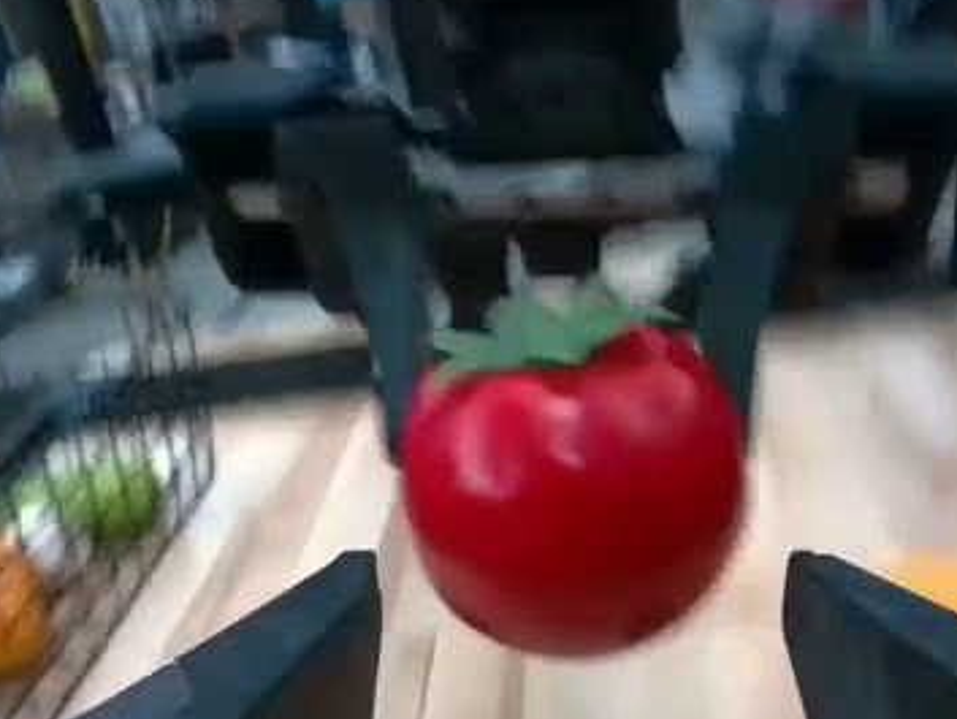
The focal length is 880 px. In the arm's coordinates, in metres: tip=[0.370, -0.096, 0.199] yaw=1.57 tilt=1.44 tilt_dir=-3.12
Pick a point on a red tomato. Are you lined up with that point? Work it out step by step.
Red tomato: at (573, 462)
Going straight down, the gripper lands: below the image
Gap right in the image ≈ 0.000 m
Gap up in the image ≈ 0.036 m
Image right, in the arm's axes = (cos(yaw), sin(yaw)) = (cos(1.57), sin(1.57)) = (0.001, 1.000)
Image up, in the arm's axes = (-sin(yaw), cos(yaw)) = (-1.000, 0.001)
Move = gap right * image right + gap up * image up = 0.000 * (0.001, 1.000) + 0.036 * (-1.000, 0.001) = (-0.036, 0.000) m
Goal = tip + move = (0.370, -0.096) + (-0.036, 0.000) = (0.334, -0.096) m
Length of the move = sqrt((-0.036)^2 + 0.000^2) = 0.036 m
Lined up (within 0.02 m)? 0.036 >= 0.02, so no
